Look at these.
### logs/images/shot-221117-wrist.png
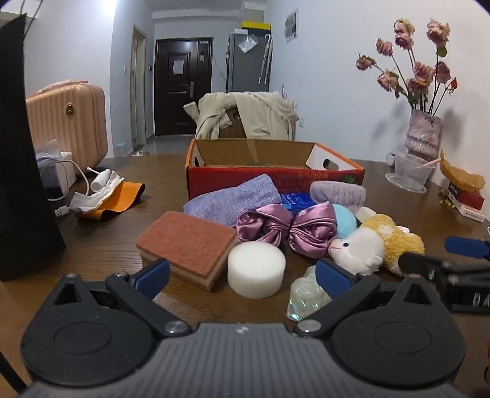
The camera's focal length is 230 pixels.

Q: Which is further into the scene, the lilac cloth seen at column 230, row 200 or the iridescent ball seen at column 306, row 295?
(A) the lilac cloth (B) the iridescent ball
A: A
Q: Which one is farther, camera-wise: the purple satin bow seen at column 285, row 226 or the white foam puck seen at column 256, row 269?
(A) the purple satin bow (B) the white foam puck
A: A
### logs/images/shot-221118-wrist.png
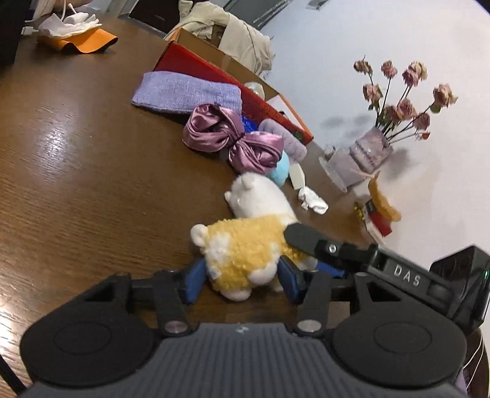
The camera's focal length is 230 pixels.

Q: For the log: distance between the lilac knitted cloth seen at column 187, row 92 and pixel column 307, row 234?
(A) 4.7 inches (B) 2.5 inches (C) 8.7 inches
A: C
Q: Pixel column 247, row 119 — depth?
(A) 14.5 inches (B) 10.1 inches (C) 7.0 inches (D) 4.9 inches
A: A
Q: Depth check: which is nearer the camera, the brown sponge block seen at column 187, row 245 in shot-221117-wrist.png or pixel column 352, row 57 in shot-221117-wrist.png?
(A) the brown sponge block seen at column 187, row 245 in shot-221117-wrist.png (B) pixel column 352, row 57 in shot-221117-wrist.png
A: A
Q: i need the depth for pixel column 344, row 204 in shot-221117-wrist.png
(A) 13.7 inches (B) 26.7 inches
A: A
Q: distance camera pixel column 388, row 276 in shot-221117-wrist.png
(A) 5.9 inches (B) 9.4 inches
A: B
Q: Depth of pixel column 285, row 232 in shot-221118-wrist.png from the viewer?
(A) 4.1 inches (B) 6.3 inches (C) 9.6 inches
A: B
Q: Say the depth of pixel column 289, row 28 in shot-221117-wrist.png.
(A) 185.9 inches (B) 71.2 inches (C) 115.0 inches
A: B
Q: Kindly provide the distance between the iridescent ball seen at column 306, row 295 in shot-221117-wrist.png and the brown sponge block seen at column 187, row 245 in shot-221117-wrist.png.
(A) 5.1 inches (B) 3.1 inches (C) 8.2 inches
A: A
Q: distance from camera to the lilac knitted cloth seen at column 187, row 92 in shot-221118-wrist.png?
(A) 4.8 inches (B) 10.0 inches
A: B
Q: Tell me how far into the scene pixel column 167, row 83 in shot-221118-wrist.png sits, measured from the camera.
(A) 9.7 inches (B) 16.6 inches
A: A
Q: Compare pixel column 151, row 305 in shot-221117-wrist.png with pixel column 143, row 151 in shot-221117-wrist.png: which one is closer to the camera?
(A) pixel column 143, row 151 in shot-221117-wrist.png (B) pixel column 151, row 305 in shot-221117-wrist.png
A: B
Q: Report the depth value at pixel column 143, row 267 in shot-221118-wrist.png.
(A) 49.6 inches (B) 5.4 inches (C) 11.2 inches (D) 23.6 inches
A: B
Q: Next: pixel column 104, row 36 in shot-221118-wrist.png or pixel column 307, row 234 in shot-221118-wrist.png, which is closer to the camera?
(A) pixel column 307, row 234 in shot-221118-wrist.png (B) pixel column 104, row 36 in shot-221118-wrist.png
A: A
